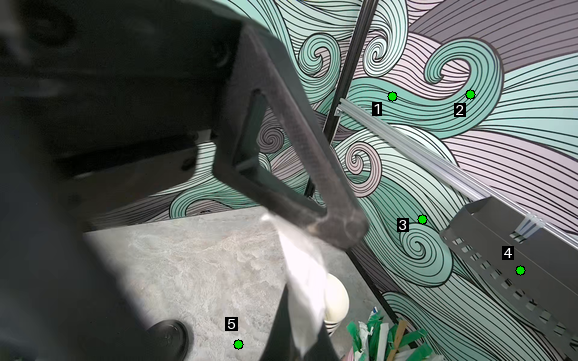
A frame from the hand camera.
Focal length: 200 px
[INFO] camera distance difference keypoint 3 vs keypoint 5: 8.4 cm
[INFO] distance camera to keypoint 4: 24.9 cm
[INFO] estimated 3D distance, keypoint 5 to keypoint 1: 66.8 cm
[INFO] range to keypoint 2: 40.7 cm
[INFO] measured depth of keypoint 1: 55.2 cm
